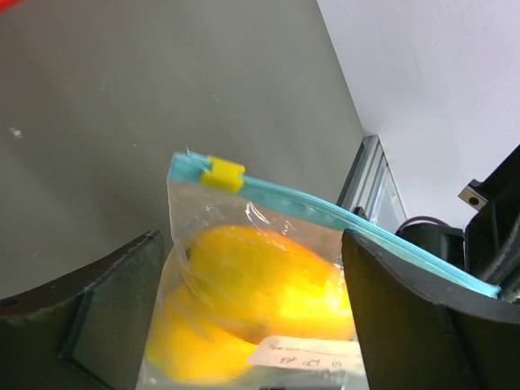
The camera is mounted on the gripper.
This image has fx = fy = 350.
In this image, should the gripper shift left or right to narrow the gap between itself and the yellow lemon @ 191,347? left
Which way — left or right — should the gripper slide to avoid the yellow slider @ 222,173? right
